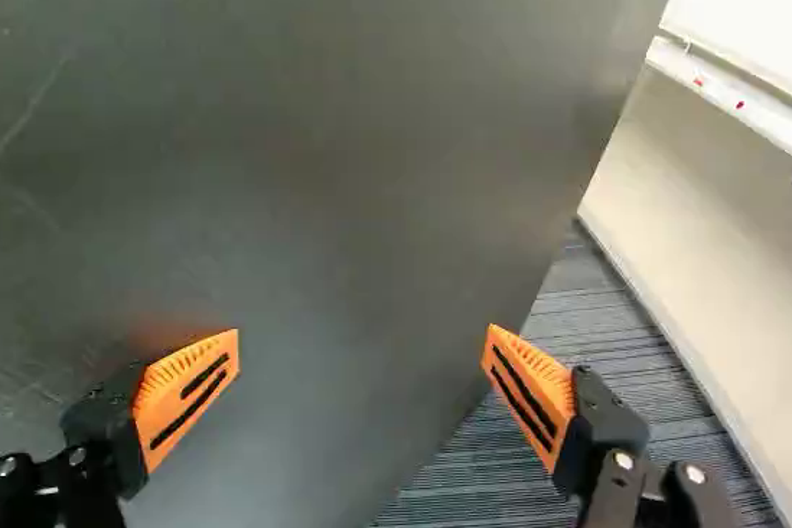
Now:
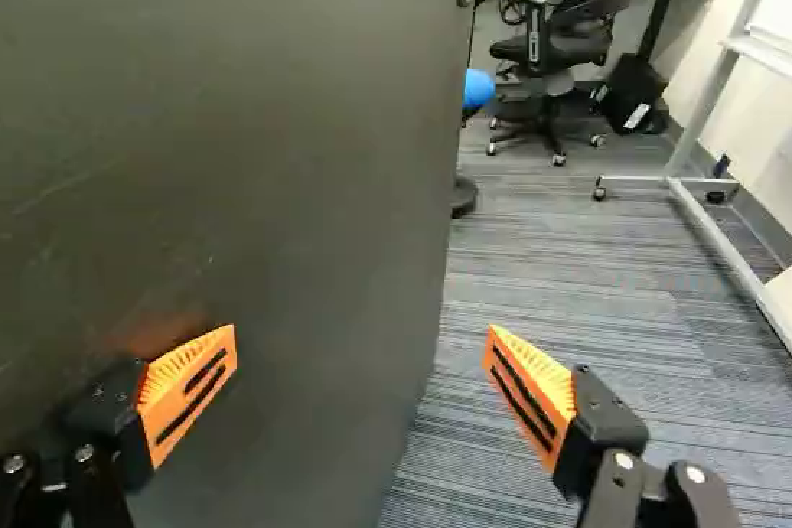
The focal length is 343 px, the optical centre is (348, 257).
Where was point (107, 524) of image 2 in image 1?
on the gripper
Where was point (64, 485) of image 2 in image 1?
on the gripper
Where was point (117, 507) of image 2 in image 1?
on the gripper
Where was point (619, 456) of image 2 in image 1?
on the gripper
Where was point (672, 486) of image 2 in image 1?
on the gripper
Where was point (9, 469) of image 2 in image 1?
on the gripper
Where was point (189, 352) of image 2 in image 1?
on the gripper
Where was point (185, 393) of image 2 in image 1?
on the gripper
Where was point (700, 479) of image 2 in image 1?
on the gripper
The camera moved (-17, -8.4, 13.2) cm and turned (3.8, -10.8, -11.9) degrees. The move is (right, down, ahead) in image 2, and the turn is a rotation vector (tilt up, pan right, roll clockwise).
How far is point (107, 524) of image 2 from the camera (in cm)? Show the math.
Match in image 1: it moves with the camera, so can't triangulate
Estimated depth ≈ 8.5 cm
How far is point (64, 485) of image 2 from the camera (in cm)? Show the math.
Match in image 1: it moves with the camera, so can't triangulate
Estimated depth ≈ 9.8 cm
